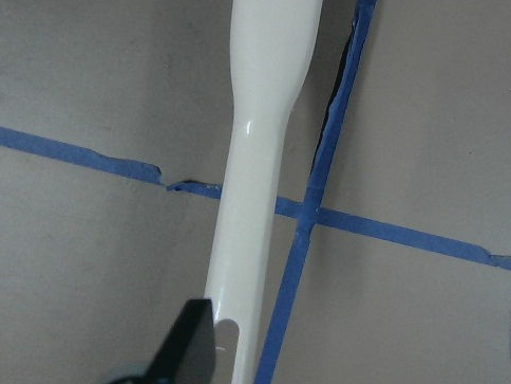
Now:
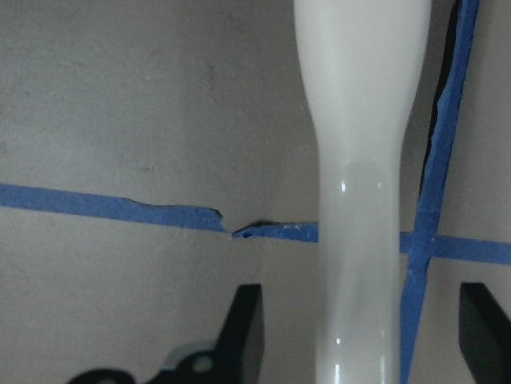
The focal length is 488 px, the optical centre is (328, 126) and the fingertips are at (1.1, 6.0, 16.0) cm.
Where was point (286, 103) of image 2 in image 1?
[222, 93]
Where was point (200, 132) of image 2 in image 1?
[154, 106]
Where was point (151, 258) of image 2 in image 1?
[100, 199]
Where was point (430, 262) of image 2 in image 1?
[313, 228]
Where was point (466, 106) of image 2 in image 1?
[349, 113]
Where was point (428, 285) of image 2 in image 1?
[310, 245]
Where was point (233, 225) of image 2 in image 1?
[169, 180]
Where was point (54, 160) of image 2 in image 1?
[39, 112]
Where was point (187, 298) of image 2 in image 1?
[123, 236]
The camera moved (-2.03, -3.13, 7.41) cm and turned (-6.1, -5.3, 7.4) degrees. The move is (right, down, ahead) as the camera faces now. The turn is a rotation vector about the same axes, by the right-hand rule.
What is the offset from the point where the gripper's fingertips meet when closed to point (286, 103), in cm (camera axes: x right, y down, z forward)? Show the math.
In image 1: (222, 93)
Lens distortion: small
With the camera's turn undone = (222, 93) rotated by (6.1, 5.3, -7.4) degrees = (261, 52)
Parallax in y = 52 - 103 = -51 px
Pixels from centre = 52 - 126 = -74 px
Depth = (focal length * move down - pixels from centre * move ahead) / parallax = (488 * (-3.13) - (-74) * 7.41) / (-51) = (-1527.44 - (-548.34)) / (-51) = -979.1 / (-51) = 19.2 cm
Right of the camera = (x - centre x) * depth / focal length = (286 - 328) * 19.2 / 488 = -1.7 cm
Down from the camera = (y - centre y) * depth / focal length = (103 - 126) * 19.2 / 488 = -0.9 cm
Offset = (right, down, depth) - fingertips = (-1.7, -0.9, 19.2) - (1.1, 6.0, 16.0) = (-2.8, -6.9, 3.2) cm
Between the fingers? no
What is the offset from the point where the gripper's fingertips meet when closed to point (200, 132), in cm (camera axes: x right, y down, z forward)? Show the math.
In image 1: (154, 106)
Lens distortion: small
With the camera's turn undone = (154, 106) rotated by (6.1, 5.3, -7.4) degrees = (198, 74)
Parallax in y = 74 - 132 = -58 px
Pixels from centre = 74 - 126 = -52 px
Depth = (focal length * move down - pixels from centre * move ahead) / parallax = (488 * (-3.13) - (-52) * 7.41) / (-58) = (-1527.44 - (-385.32)) / (-58) = -1142.12 / (-58) = 19.7 cm
Right of the camera = (x - centre x) * depth / focal length = (200 - 328) * 19.7 / 488 = -5.2 cm
Down from the camera = (y - centre y) * depth / focal length = (132 - 126) * 19.7 / 488 = 0.2 cm
Offset = (right, down, depth) - fingertips = (-5.2, 0.2, 19.7) - (1.1, 6.0, 16.0) = (-6.3, -5.8, 3.7) cm
Between the fingers? no
